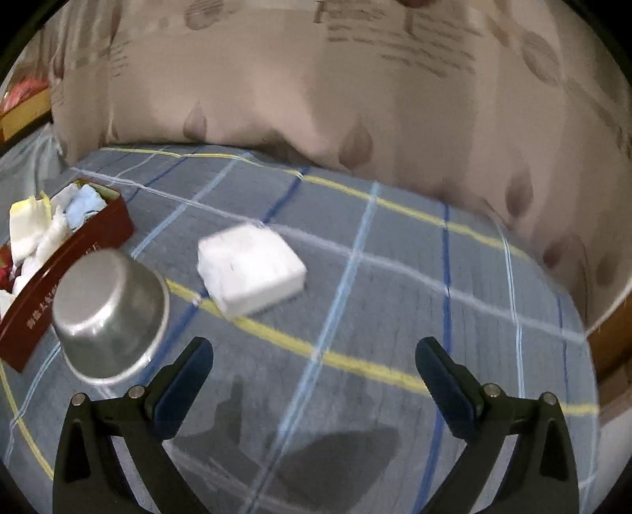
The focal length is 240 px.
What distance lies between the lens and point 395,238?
0.861ft

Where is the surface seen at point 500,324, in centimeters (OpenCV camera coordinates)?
(20.0, 6.0, 20.2)

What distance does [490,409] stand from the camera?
0.05 m

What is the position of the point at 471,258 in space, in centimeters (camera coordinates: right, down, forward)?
(19.3, -1.3, 25.6)

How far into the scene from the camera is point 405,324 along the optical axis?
19.2cm

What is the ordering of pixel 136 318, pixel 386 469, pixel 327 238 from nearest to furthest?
pixel 386 469, pixel 136 318, pixel 327 238

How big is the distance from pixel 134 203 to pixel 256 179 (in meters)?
0.18

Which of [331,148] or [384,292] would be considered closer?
[384,292]

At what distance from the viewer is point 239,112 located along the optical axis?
307mm

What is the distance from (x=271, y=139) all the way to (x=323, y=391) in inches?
13.12

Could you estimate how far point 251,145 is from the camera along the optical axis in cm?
34.4

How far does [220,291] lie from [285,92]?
283 millimetres

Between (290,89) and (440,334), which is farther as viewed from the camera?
(290,89)

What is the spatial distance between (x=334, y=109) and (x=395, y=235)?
0.18m

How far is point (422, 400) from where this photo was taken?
14.8 centimetres

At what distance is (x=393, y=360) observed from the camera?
16.9 cm

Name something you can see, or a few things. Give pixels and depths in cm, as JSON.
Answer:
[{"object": "upturned steel bowl", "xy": [111, 312], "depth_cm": 12.0}, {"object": "white folded tissue pack", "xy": [251, 268], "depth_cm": 17.9}]

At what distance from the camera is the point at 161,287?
18.3 cm
